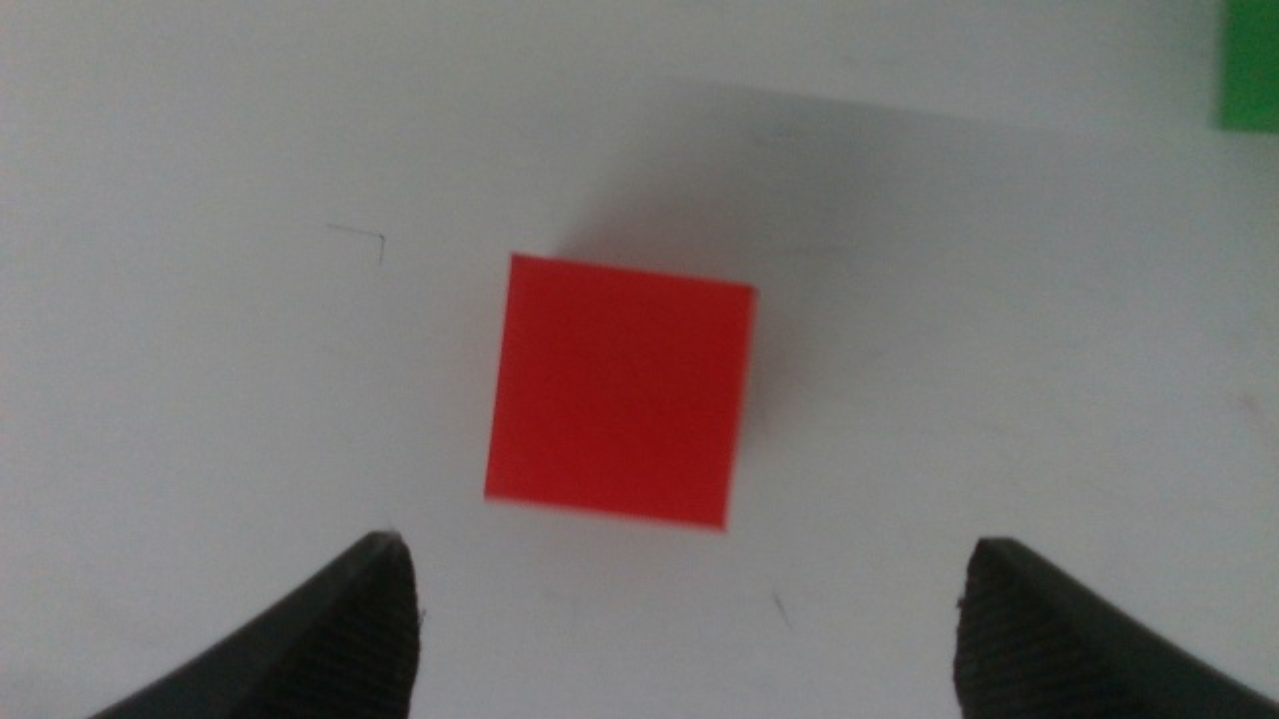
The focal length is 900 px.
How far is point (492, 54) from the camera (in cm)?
22.8
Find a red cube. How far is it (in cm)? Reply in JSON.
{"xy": [624, 338], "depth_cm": 18.0}
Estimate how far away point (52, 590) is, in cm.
23.5
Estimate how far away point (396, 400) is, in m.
0.232
